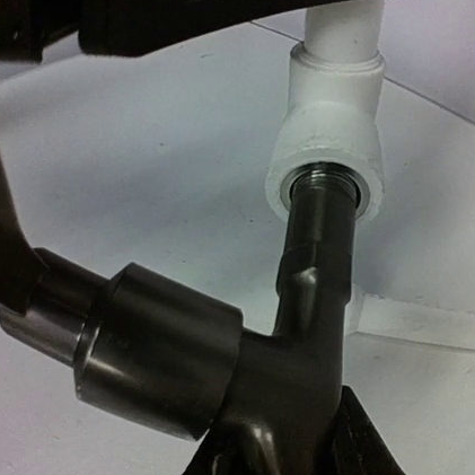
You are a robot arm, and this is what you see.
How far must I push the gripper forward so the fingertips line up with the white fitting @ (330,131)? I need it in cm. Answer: Estimated 5.8 centimetres.
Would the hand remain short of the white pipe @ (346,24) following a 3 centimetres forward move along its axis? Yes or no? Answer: yes
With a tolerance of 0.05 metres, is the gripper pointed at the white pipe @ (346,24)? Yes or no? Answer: no
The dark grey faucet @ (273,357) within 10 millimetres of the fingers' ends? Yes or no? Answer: no
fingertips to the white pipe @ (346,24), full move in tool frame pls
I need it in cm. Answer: It's 1.6 centimetres right, 9.0 centimetres up and 6.3 centimetres forward.
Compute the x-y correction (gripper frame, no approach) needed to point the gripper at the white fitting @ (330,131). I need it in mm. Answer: Move 11 millimetres right and 56 millimetres up.
